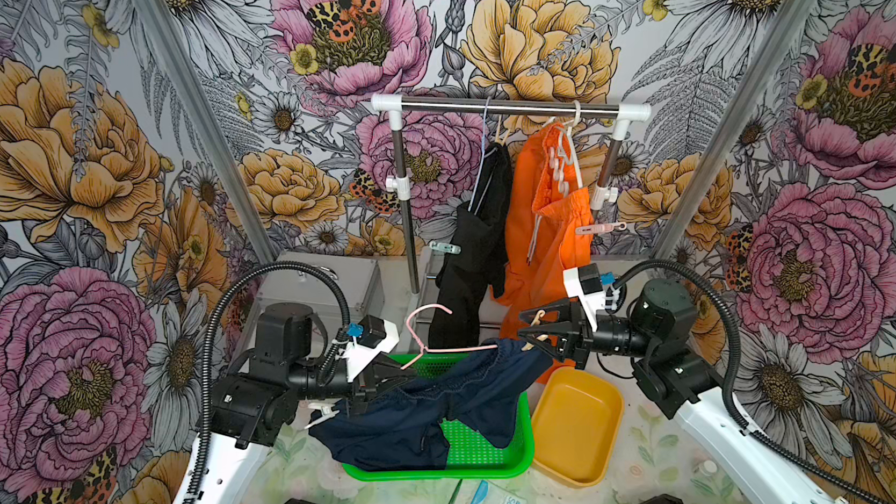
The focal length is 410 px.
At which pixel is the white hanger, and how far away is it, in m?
(574, 155), 0.704 m
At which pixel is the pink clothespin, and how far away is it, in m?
(582, 229), 0.675 m
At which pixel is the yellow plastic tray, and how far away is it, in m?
(578, 414), 0.930 m
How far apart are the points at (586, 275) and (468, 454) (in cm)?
50.4
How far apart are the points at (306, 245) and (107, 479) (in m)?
0.736
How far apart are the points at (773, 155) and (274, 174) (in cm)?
114.1
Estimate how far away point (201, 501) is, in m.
0.403
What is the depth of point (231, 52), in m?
0.836
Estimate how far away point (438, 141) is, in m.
0.987
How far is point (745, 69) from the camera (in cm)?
86.4
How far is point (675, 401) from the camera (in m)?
0.517
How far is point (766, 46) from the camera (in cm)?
81.5
